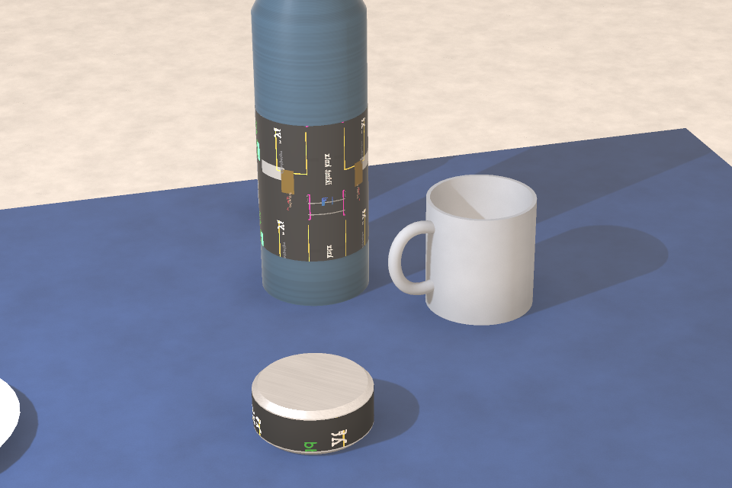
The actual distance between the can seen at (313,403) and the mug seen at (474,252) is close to 21 centimeters.
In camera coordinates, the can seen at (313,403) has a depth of 109 centimeters.
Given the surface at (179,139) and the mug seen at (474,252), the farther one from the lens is the surface at (179,139).
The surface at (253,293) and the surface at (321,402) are 23 centimeters apart.
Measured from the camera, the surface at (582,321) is 126 centimeters away.
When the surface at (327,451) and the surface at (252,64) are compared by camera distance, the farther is the surface at (252,64).
